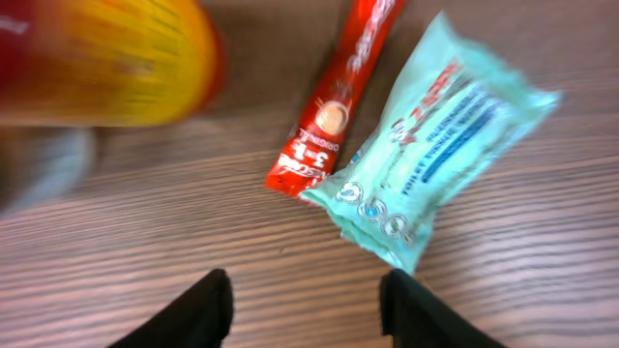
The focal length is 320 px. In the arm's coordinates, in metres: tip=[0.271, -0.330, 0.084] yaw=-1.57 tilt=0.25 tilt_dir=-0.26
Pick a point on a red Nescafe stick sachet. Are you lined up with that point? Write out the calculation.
Red Nescafe stick sachet: at (308, 156)
Spot straight below the gripper: (298, 197)
Gap right in the image ≈ 0.005 m
Gap up in the image ≈ 0.027 m
Image right, in the arm's axes = (cos(yaw), sin(yaw)) = (cos(-1.57), sin(-1.57)) = (0.001, -1.000)
Image up, in the arm's axes = (-sin(yaw), cos(yaw)) = (1.000, 0.001)
Move = gap right × image right + gap up × image up = 0.005 × (0.001, -1.000) + 0.027 × (1.000, 0.001) = (0.027, -0.005) m
Target = tip + move = (0.271, -0.330) + (0.027, -0.005) = (0.298, -0.335) m
Length of the move = √(0.027² + (-0.005)²) = 0.027 m
Lined up (within 0.02 m)? 0.027 ≥ 0.02, so no
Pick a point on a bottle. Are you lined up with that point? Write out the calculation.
Bottle: at (110, 62)
Spot straight below the gripper: (298, 197)
Gap right in the image ≈ -0.049 m
Gap up in the image ≈ 0.063 m
Image right, in the arm's axes = (cos(yaw), sin(yaw)) = (cos(-1.57), sin(-1.57)) = (0.001, -1.000)
Image up, in the arm's axes = (-sin(yaw), cos(yaw)) = (1.000, 0.001)
Move = gap right × image right + gap up × image up = -0.049 × (0.001, -1.000) + 0.063 × (1.000, 0.001) = (0.063, 0.049) m
Target = tip + move = (0.271, -0.330) + (0.063, 0.049) = (0.334, -0.281) m
Length of the move = √(0.063² + 0.049²) = 0.080 m
Lined up (within 0.02 m)? 0.080 ≥ 0.02, so no
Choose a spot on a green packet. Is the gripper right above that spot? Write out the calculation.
Green packet: at (465, 107)
Spot straight below the gripper: (298, 197)
Gap right in the image ≈ 0.077 m
Gap up in the image ≈ 0.054 m
Image right, in the arm's axes = (cos(yaw), sin(yaw)) = (cos(-1.57), sin(-1.57)) = (0.001, -1.000)
Image up, in the arm's axes = (-sin(yaw), cos(yaw)) = (1.000, 0.001)
Move = gap right × image right + gap up × image up = 0.077 × (0.001, -1.000) + 0.054 × (1.000, 0.001) = (0.054, -0.077) m
Target = tip + move = (0.271, -0.330) + (0.054, -0.077) = (0.325, -0.407) m
Length of the move = √(0.054² + (-0.077)²) = 0.094 m
Lined up (within 0.02 m)? 0.094 ≥ 0.02, so no
